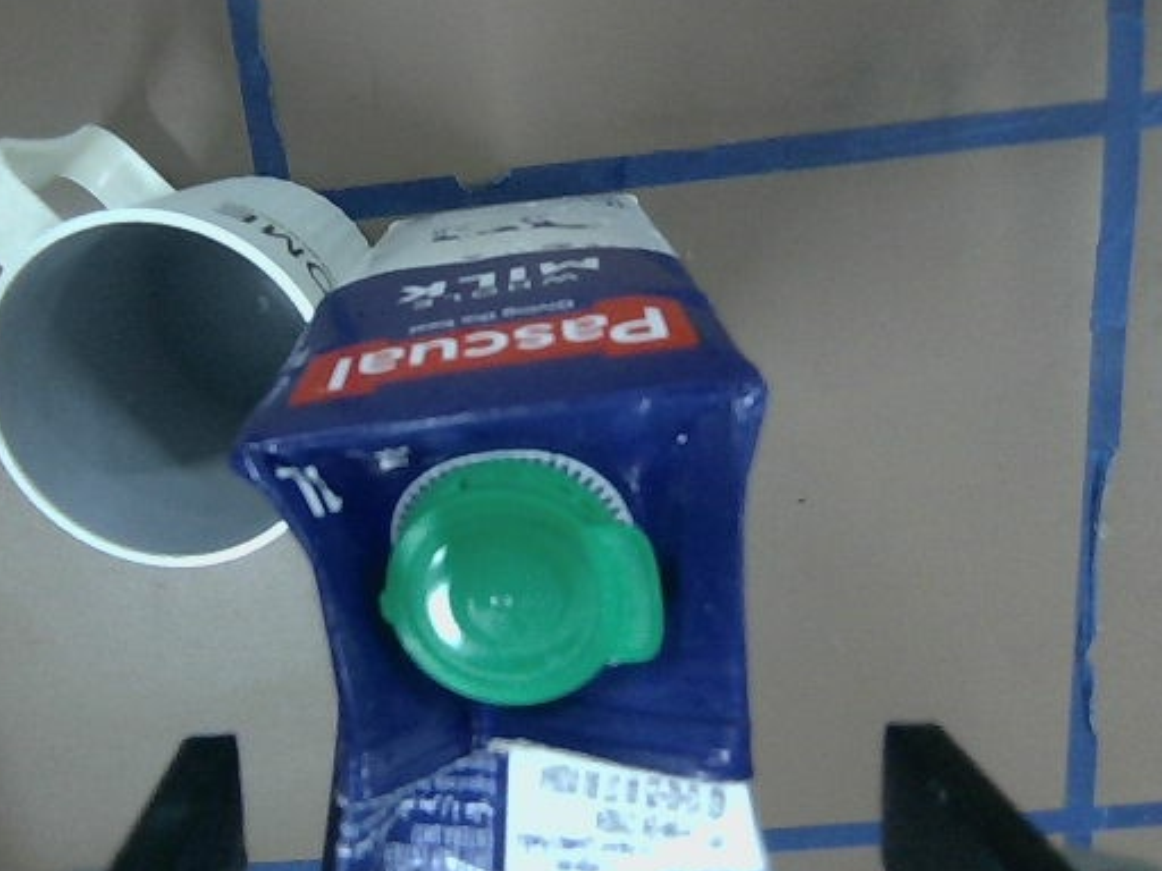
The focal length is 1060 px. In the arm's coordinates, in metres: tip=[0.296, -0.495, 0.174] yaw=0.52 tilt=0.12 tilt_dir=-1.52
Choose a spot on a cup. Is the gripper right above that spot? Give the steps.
Cup: at (141, 320)
Going straight down, the gripper lands at: (554, 751)
Offset right in the picture ≈ -0.117 m
Offset up in the picture ≈ 0.042 m
Picture right, in the arm's axes = (cos(yaw), sin(yaw)) = (cos(0.52), sin(0.52)) = (0.868, 0.497)
Picture up, in the arm's axes = (-sin(yaw), cos(yaw)) = (-0.497, 0.868)
Move = offset right × picture right + offset up × picture up = -0.117 × (0.868, 0.497) + 0.042 × (-0.497, 0.868) = (-0.122, -0.022) m
New position = tip + move = (0.296, -0.495) + (-0.122, -0.022) = (0.174, -0.517) m
Distance to move = √((-0.122)² + (-0.022)²) = 0.124 m
Lined up (within 0.02 m)? 0.124 ≥ 0.02, so no
